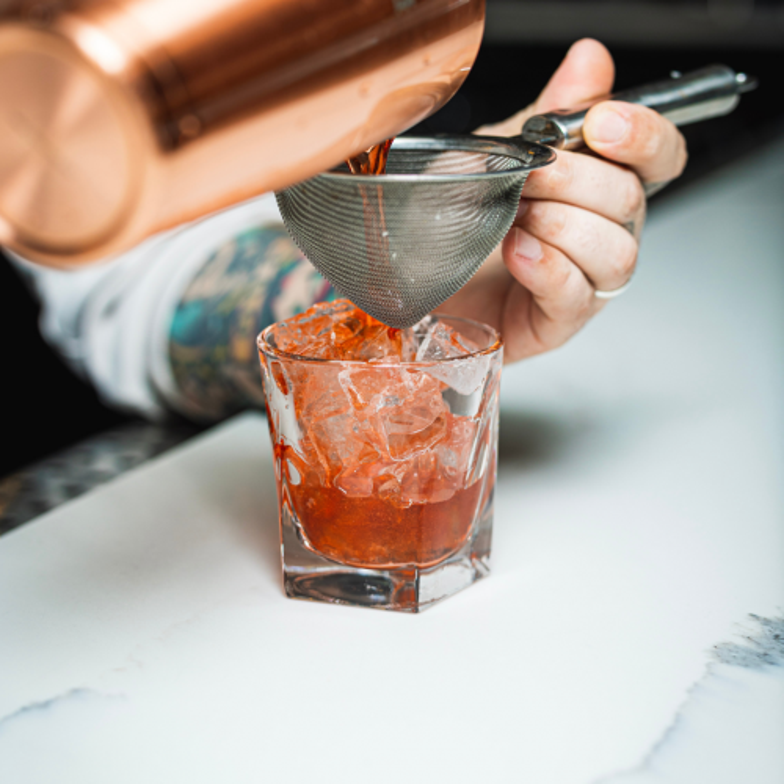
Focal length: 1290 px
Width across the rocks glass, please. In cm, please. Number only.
7.9
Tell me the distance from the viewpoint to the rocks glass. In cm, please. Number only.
45.7
